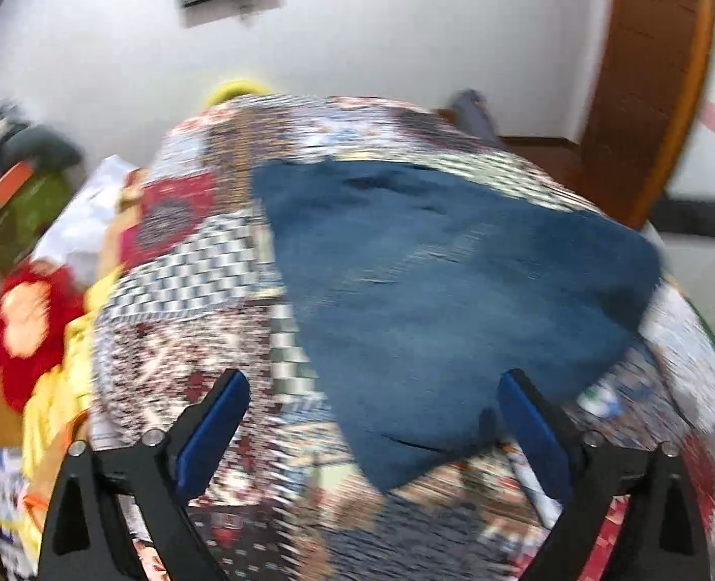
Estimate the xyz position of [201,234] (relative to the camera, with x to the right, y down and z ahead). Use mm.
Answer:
(-198, -69, 357)

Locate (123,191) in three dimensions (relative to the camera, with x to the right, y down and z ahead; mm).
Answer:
(-479, -196, 481)

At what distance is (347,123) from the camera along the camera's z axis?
0.575m

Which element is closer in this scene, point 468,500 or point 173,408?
point 468,500

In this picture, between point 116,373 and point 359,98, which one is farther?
point 359,98

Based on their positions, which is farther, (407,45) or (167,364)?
(407,45)

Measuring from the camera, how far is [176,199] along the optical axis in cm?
46.4

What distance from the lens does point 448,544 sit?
0.138 metres

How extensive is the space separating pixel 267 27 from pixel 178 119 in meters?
0.576

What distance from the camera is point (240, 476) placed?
0.221m

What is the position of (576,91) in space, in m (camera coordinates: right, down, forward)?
(1.479, -1.369, 1.413)

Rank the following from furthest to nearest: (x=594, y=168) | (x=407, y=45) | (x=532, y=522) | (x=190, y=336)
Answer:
(x=594, y=168) > (x=407, y=45) > (x=190, y=336) > (x=532, y=522)

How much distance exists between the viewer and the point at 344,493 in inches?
7.86

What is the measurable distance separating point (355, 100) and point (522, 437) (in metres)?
0.782

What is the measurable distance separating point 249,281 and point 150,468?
291 millimetres

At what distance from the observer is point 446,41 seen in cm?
111.7

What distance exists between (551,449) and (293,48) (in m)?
1.492

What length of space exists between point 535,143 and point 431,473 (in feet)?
7.278

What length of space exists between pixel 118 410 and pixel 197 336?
0.137 meters

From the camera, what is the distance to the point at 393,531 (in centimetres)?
16.0

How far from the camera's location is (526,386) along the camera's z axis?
8.9 centimetres

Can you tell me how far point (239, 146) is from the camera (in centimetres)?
51.3

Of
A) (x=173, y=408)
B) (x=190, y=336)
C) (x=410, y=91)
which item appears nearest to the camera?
(x=173, y=408)
